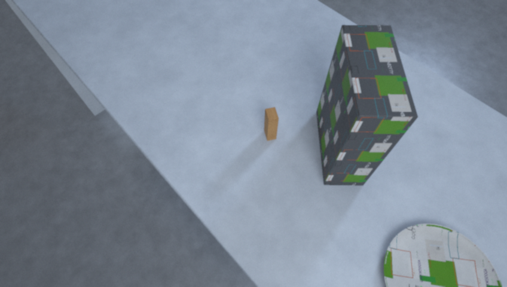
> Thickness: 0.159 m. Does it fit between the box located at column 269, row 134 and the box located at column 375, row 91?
No.
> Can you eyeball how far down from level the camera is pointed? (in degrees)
About 60°.
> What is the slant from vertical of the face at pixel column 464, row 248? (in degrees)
About 72°.
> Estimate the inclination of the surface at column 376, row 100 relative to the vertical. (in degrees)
About 90°.
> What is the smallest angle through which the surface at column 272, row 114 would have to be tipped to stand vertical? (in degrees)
About 90°.
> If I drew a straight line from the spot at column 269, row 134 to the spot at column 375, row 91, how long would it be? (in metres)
About 0.238 m.
